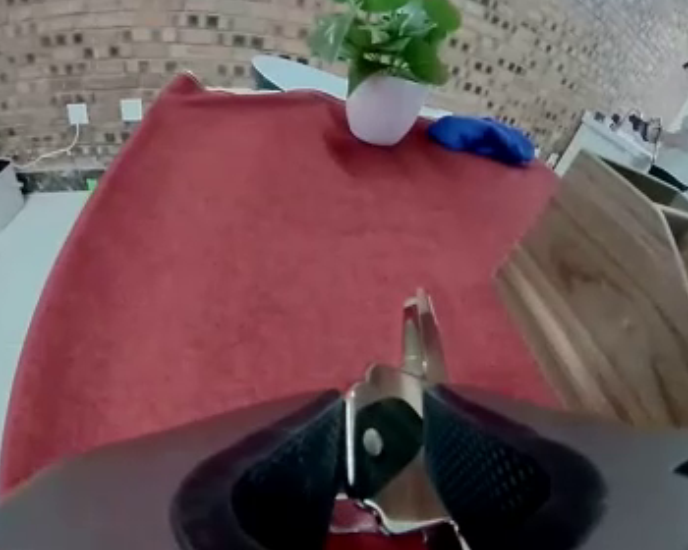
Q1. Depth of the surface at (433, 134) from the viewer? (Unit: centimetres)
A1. 44.1

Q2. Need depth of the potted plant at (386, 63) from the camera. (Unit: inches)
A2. 10.9

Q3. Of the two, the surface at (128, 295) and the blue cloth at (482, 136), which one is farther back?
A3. blue cloth at (482, 136)

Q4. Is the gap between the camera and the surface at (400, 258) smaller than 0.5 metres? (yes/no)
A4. yes

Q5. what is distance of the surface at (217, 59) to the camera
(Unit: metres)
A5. 1.122

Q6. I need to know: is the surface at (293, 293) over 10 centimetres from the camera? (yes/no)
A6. yes

